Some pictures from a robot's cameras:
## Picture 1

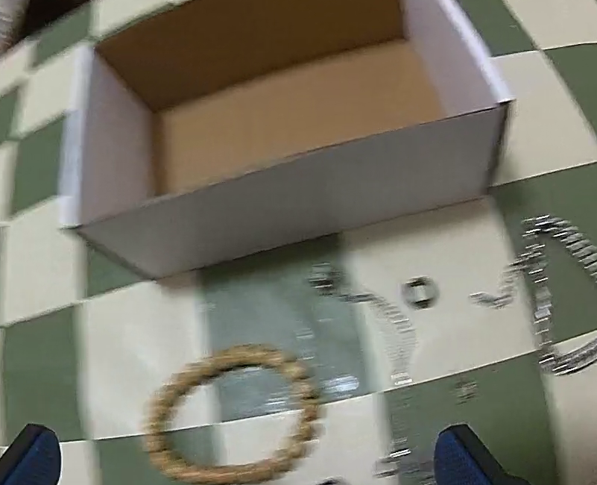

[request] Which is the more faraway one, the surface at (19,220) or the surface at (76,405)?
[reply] The surface at (19,220).
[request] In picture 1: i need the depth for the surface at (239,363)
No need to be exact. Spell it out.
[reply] Twenty centimetres.
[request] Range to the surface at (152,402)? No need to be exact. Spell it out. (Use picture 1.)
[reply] Twenty centimetres.
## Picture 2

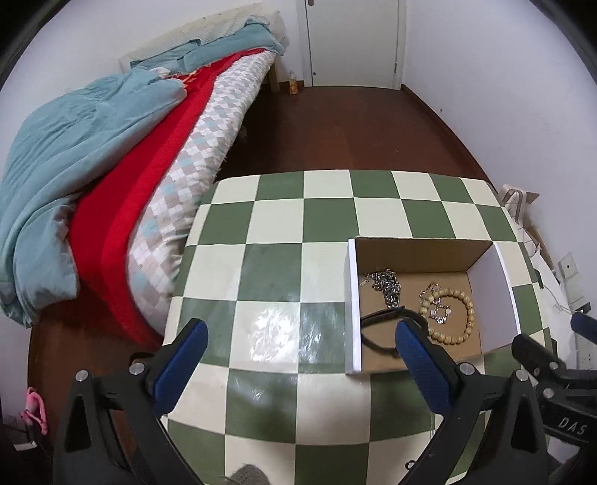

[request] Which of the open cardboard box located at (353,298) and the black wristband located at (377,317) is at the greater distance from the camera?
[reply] The black wristband.
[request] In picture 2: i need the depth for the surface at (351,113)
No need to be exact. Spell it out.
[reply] One hundred thirty-two centimetres.
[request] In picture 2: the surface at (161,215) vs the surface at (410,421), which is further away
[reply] The surface at (161,215).
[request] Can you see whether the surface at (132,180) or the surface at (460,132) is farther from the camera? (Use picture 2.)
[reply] The surface at (460,132).
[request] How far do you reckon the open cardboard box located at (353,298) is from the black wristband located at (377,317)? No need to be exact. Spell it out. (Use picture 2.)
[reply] Six centimetres.
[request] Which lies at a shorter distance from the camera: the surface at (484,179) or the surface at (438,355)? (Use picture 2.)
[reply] The surface at (438,355).
